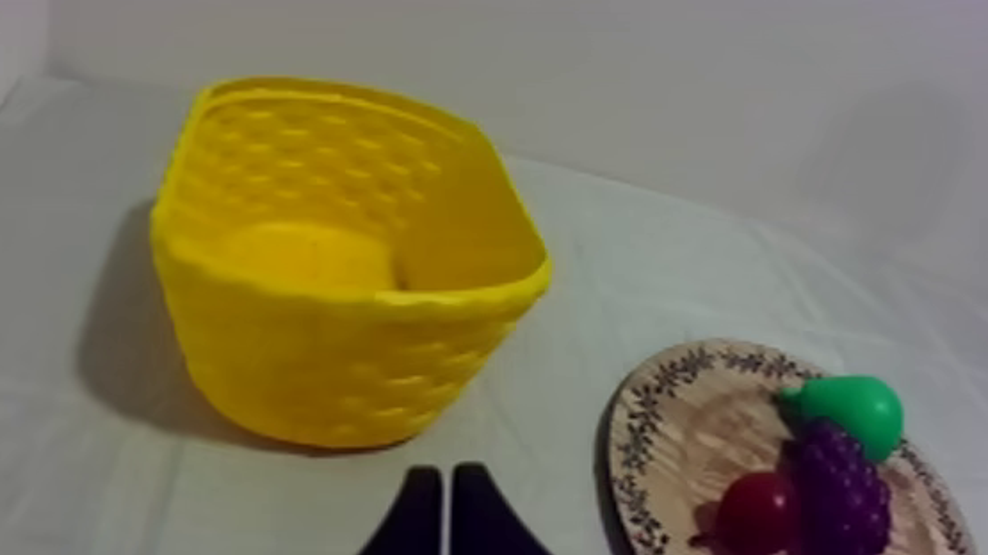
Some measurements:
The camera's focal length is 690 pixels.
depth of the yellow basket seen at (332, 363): 29.5 centimetres
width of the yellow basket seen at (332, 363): 17.3 centimetres
